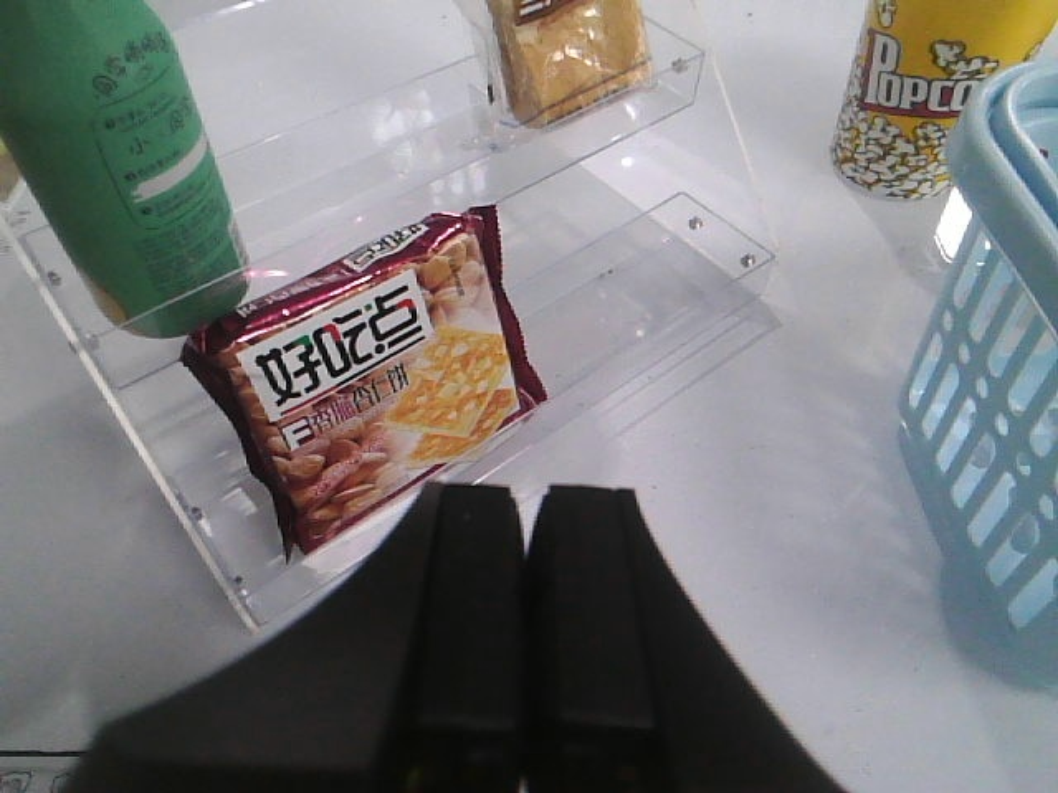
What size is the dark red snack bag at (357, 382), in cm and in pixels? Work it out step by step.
Physical span: about 13.5 cm
Edge pixels: (243, 446), (506, 300)
Span in pixels = sqrt((506 - 243)^2 + (446 - 300)^2) = 301 px
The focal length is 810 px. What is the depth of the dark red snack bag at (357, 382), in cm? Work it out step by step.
Depth = focal length * physical span / span in pixels = 810 * 13.5 / 301 = 36.3 cm
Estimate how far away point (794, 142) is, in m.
0.61
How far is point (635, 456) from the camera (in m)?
0.43
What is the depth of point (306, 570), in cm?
38.3
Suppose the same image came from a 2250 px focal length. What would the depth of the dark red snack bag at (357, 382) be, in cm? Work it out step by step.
Depth = focal length * physical span / span in pixels = 2250 * 13.5 / 301 = 100.9 cm
